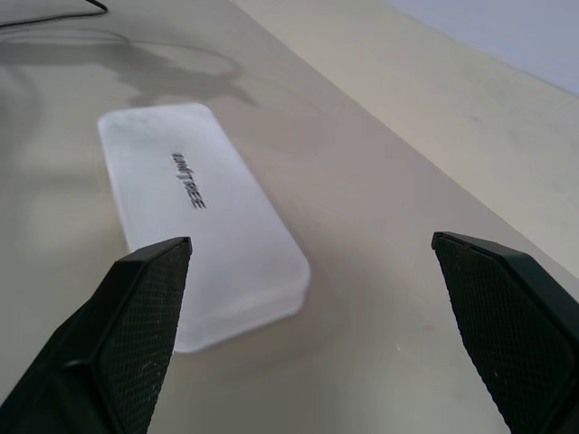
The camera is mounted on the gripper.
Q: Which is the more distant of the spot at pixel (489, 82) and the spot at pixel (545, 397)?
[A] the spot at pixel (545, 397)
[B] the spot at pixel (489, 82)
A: [B] the spot at pixel (489, 82)
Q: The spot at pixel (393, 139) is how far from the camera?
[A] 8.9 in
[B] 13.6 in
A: [B] 13.6 in
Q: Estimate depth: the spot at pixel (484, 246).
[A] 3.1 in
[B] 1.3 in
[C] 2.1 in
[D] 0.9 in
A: [A] 3.1 in
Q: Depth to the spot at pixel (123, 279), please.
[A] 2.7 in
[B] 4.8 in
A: [A] 2.7 in
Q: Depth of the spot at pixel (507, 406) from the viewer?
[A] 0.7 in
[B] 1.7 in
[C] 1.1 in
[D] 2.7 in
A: [D] 2.7 in
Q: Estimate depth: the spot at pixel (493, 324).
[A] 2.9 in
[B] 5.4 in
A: [A] 2.9 in
